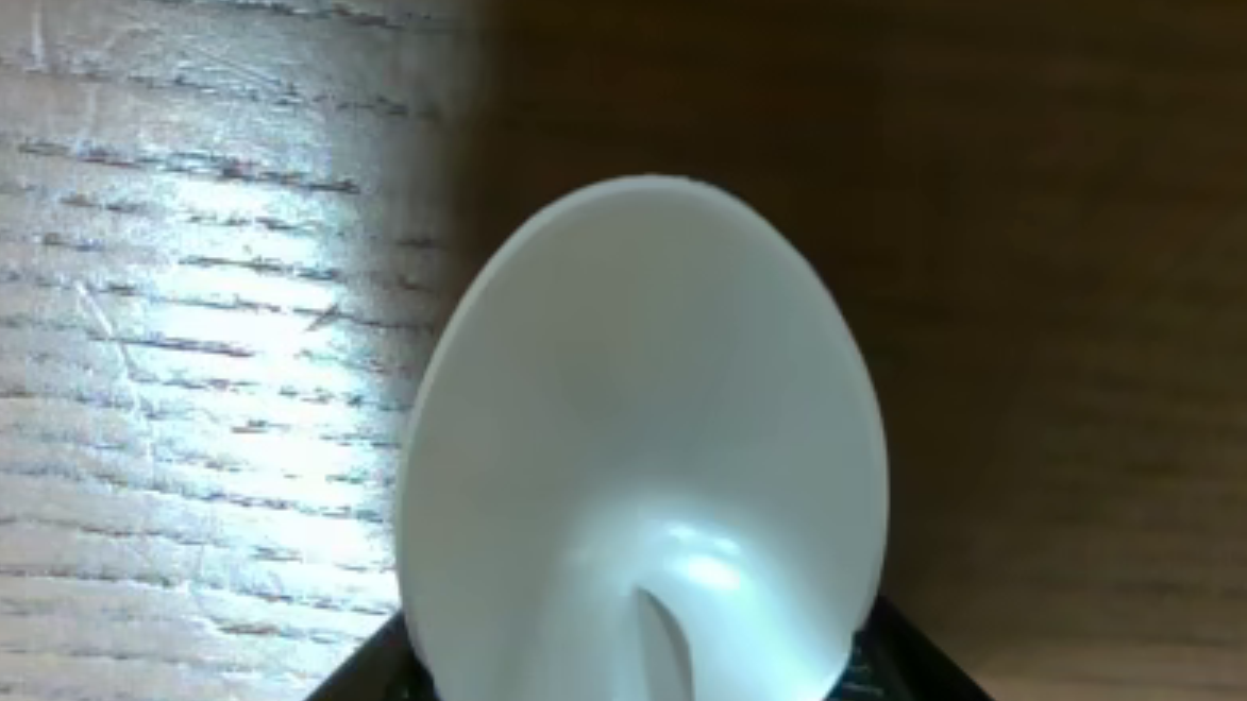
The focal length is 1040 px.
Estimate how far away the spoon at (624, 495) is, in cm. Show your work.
Real size: about 4.1 cm
Endpoints: (435, 355), (846, 658)
Apparent size = sqrt((846 - 435)^2 + (658 - 355)^2) = 511 px
Distance from the camera = focal length * real size / apparent size = 1040 * 4.1 / 511 = 8.3 cm
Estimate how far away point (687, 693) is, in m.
0.084
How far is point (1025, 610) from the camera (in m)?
0.094
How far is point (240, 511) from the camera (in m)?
0.090
